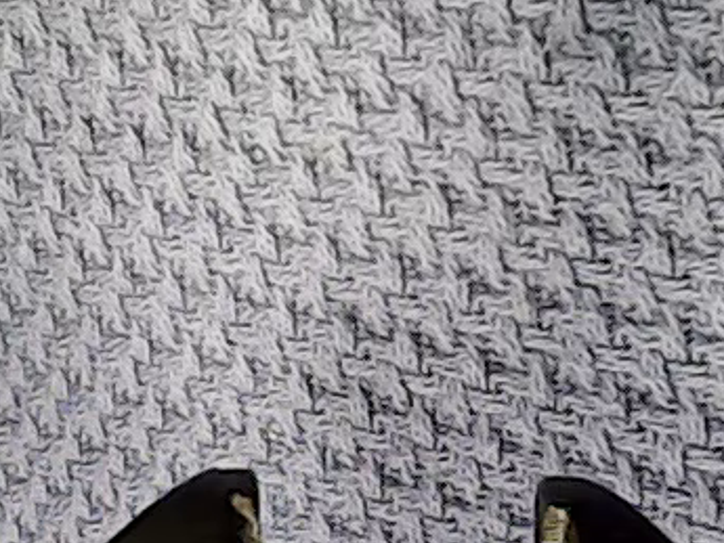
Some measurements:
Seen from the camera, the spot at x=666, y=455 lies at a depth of 158 mm.
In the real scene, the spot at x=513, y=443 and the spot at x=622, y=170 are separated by 46 mm, point to point.
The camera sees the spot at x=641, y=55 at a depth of 141 mm.
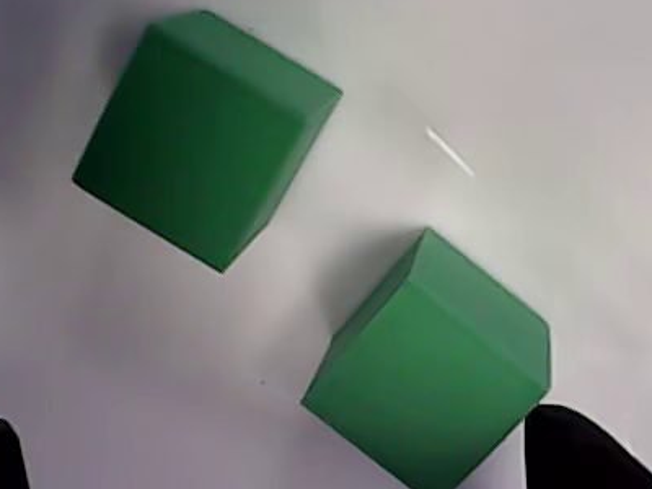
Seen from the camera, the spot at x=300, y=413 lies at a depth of 120 mm.
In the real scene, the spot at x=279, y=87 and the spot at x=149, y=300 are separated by 41 mm, point to point.
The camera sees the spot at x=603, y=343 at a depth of 105 mm.
